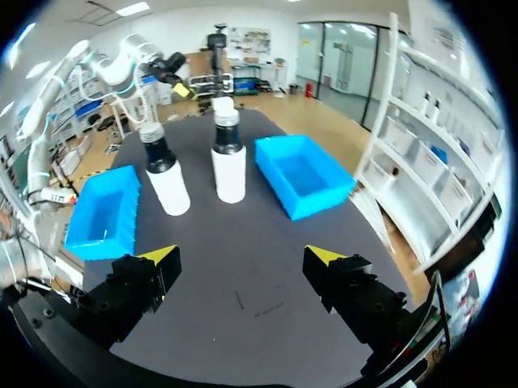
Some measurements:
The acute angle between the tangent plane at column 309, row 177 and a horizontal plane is 2°.
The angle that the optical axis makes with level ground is 47°.
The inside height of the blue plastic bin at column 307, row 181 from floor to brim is 68 mm.
